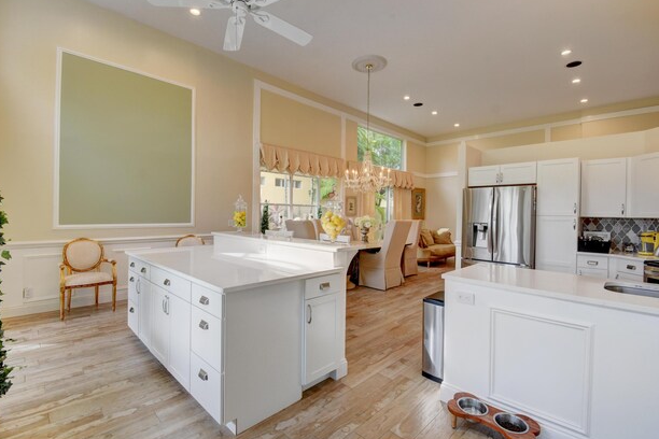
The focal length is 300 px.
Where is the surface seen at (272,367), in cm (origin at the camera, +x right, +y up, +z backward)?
(-34, -90, -185)

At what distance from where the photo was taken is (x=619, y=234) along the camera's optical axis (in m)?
4.26

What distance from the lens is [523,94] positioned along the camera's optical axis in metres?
5.91

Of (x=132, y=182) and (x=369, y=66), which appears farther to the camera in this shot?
(x=369, y=66)

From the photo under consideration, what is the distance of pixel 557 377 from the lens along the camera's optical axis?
1.60 meters

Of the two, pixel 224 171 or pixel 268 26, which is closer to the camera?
pixel 268 26

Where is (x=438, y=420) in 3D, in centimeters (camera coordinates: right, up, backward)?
(67, -123, -185)

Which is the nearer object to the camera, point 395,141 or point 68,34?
point 68,34

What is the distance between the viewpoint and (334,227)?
2421mm

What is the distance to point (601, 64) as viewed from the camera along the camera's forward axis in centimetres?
465

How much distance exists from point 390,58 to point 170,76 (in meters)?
3.34

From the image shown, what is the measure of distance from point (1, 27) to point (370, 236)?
5.54 m

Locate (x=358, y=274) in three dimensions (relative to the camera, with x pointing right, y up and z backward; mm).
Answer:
(504, -978, -5322)

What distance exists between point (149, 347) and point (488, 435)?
251cm

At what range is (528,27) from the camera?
12.5ft

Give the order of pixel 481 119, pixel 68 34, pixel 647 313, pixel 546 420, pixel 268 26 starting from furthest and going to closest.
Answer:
pixel 481 119 > pixel 68 34 > pixel 268 26 > pixel 546 420 > pixel 647 313

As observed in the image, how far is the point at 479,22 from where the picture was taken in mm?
3769

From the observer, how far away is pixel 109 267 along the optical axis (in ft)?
13.2

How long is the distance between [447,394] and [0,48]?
5.37 meters

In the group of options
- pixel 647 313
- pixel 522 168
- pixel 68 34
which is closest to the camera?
pixel 647 313

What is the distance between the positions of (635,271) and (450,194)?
5.31m

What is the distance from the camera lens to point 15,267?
134 inches

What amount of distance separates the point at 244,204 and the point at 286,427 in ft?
8.55
